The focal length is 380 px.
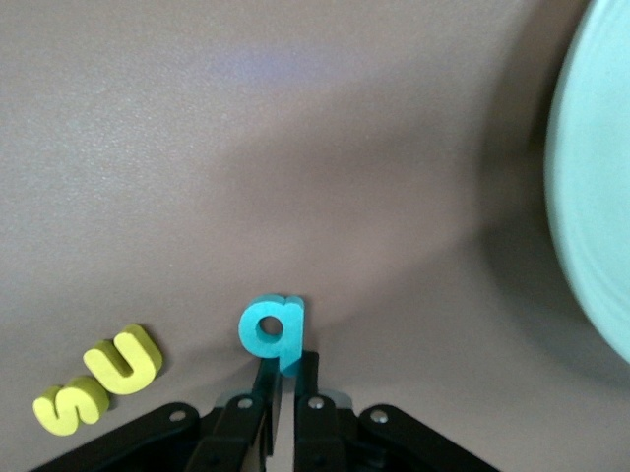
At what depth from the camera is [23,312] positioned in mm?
148

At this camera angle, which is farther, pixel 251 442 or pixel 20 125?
pixel 20 125

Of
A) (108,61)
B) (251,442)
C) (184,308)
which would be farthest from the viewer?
(184,308)

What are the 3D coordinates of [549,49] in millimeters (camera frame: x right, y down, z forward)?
(80, -65, 129)

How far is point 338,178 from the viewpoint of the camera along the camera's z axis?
139 millimetres

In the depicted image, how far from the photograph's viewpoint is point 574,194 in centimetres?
13.3

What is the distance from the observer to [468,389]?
16.2 cm

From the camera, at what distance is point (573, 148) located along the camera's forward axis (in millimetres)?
131

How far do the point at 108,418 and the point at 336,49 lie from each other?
174 mm

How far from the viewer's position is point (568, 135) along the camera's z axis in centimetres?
11.1

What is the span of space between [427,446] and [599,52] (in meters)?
0.134

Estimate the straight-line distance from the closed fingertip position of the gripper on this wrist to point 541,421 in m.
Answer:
0.112

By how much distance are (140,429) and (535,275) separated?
0.147m

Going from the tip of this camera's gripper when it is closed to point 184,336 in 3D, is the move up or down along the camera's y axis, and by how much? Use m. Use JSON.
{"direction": "up", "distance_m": 0.020}

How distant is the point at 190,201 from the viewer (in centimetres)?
14.0

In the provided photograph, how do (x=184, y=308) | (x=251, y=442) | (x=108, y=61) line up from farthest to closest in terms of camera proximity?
(x=184, y=308) > (x=108, y=61) > (x=251, y=442)

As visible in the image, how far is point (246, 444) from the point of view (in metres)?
0.093

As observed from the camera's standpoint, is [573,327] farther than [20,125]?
Yes

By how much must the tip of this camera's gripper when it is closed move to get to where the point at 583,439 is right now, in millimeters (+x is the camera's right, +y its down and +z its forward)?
(130, 31, 6)

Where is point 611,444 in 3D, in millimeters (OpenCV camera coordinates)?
(133, 94, 171)

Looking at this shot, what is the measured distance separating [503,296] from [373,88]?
0.313 feet

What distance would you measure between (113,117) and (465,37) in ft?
0.407

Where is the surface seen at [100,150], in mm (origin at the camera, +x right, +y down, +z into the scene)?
(-77, -31, 134)

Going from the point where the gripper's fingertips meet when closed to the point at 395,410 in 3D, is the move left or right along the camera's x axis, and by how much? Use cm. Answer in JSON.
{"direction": "right", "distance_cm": 3.4}

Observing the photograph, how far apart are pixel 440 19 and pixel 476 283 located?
0.318 feet

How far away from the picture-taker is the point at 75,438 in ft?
0.535
